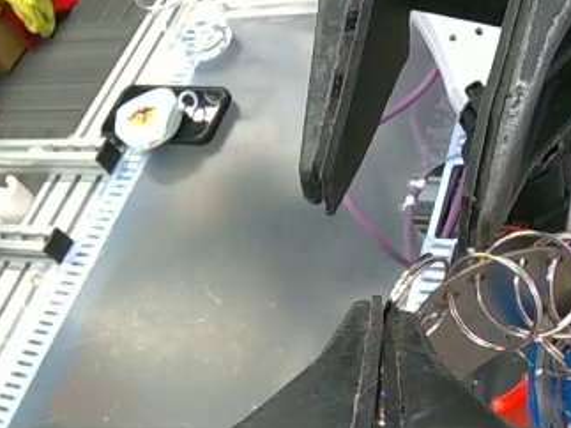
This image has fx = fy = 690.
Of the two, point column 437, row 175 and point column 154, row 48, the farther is point column 154, row 48.
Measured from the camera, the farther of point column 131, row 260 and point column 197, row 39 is point column 197, row 39.
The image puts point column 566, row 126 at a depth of 16.4 cm.
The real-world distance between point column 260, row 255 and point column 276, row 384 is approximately 13.2 cm.
